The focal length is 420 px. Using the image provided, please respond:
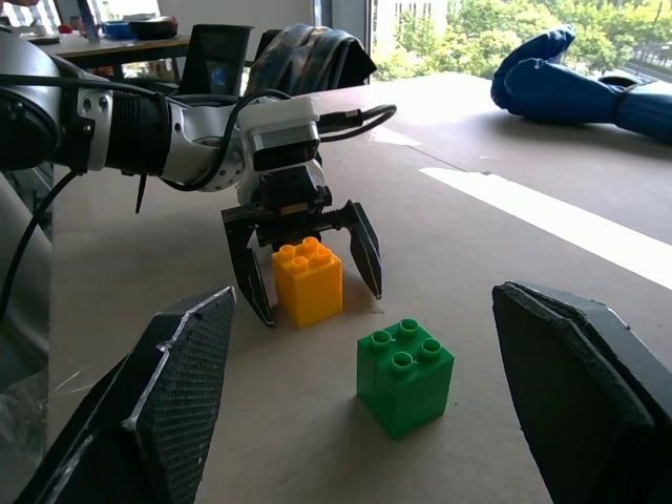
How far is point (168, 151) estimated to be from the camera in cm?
30.6

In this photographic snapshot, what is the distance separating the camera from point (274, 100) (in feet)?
0.88

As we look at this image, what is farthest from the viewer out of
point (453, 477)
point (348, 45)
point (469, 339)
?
point (348, 45)

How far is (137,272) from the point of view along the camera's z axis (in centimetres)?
30.7

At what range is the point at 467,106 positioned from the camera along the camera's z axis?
0.70 metres

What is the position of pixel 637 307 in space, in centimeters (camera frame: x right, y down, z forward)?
(19.3, 3.5, 25.7)

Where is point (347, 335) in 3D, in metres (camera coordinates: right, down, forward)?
(0.010, 0.050, 0.248)

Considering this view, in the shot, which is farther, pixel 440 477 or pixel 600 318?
pixel 440 477

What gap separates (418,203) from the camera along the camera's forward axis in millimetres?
392

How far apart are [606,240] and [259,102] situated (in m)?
0.29

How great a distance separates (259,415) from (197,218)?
0.736 ft

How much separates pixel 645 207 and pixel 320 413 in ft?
1.16

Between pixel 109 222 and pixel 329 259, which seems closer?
pixel 329 259

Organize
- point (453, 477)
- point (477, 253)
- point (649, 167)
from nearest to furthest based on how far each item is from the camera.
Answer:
point (453, 477) → point (477, 253) → point (649, 167)

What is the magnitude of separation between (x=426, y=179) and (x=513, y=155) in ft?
0.43

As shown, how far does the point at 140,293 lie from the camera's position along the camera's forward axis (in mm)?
287

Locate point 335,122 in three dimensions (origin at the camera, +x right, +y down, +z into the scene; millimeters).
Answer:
(3, -86, 273)

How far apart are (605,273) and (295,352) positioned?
223 millimetres

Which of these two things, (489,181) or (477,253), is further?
(489,181)

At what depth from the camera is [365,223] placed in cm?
28.6

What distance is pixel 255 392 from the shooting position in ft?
0.70

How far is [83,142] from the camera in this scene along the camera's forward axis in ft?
0.91
